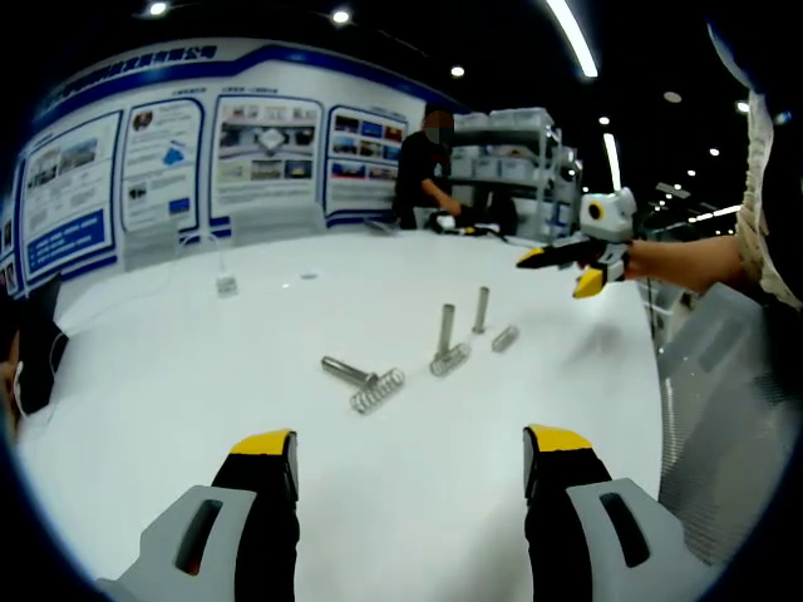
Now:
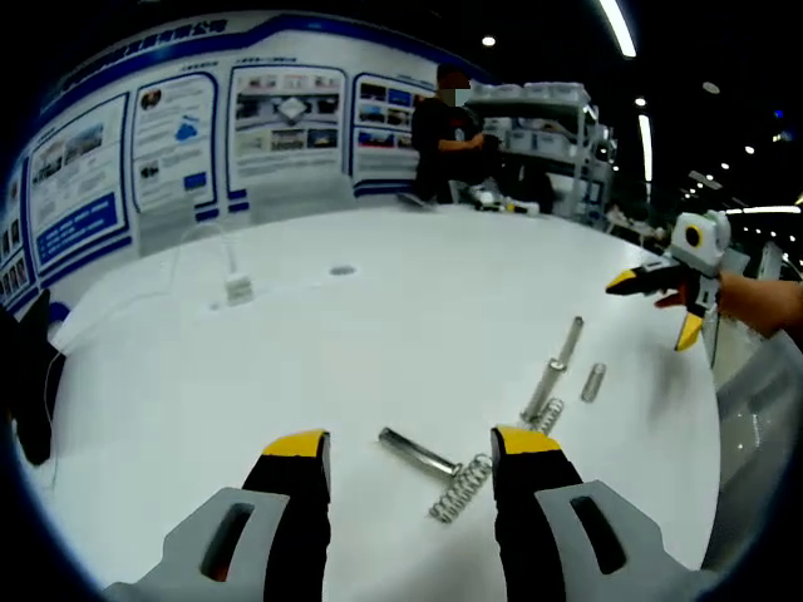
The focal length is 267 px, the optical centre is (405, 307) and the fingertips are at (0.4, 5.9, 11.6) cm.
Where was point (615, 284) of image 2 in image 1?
[525, 259]
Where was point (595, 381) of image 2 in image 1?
[506, 336]
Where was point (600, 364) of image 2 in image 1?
[513, 326]
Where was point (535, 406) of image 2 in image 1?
[442, 346]
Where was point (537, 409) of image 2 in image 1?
[444, 348]
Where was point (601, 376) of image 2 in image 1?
[514, 335]
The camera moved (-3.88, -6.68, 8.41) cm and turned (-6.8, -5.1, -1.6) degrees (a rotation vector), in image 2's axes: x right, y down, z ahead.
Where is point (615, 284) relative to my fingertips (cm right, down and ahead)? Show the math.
In image 1: (525, 259)
Lens distortion: too large to triangulate
Estimated depth ≈ 22.2 cm
Right of the camera ≈ 22.7 cm
Down from the camera ≈ -2.5 cm
From the fingertips = (right, down, depth) - fingertips = (22.7, -2.5, 22.2) - (0.4, 5.9, 11.6) = (22.3, -8.4, 10.6) cm
Would the fingertips close on that exact spot? no
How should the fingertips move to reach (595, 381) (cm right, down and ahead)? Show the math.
In image 1: (506, 336)
Lens distortion: too large to triangulate
Estimated depth ≈ 20.2 cm
Right of the camera ≈ 18.3 cm
Down from the camera ≈ 7.2 cm
From the fingertips = (right, down, depth) - fingertips = (18.3, 7.2, 20.2) - (0.4, 5.9, 11.6) = (17.9, 1.3, 8.6) cm
Would the fingertips close on that exact spot? no
